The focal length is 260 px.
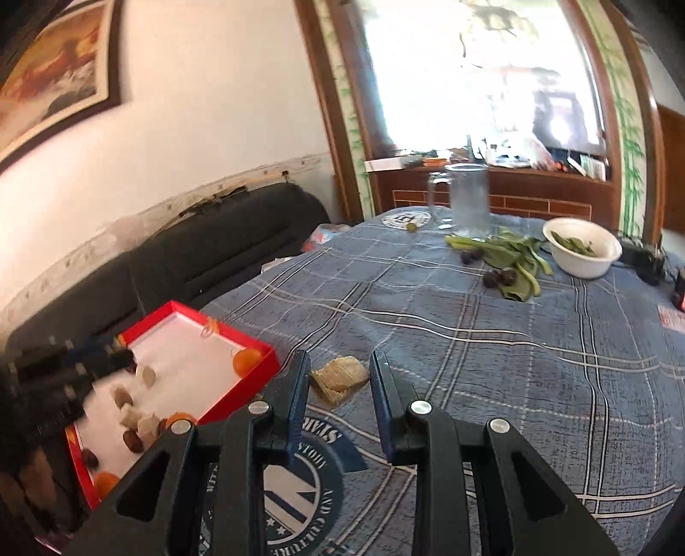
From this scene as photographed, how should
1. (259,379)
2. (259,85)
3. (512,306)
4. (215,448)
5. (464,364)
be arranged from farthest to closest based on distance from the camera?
(259,85) → (512,306) → (259,379) → (464,364) → (215,448)

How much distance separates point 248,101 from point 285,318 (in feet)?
4.563

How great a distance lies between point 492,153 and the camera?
896 millimetres

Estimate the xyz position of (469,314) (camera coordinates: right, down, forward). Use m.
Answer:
(0.148, 0.028, 0.275)

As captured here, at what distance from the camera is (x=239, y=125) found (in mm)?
1146

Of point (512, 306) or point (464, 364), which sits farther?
point (512, 306)

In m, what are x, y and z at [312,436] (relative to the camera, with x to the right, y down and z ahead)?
(-0.021, 0.116, 0.185)

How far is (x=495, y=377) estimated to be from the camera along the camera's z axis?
7.56 inches

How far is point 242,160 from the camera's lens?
123.1 centimetres

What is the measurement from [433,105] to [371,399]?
4.522ft

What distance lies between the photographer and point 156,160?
90.1cm

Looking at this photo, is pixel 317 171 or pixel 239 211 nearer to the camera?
pixel 239 211

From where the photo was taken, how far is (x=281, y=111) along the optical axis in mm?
1278

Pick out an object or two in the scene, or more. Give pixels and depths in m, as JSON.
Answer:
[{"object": "blue plaid tablecloth", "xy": [492, 342], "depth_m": 0.227}, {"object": "dark sofa", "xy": [205, 274], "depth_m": 0.962}]

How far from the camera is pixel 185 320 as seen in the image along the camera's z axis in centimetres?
36.7

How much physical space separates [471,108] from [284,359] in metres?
1.298

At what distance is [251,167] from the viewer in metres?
1.281

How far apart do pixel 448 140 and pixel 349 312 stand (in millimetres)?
1200
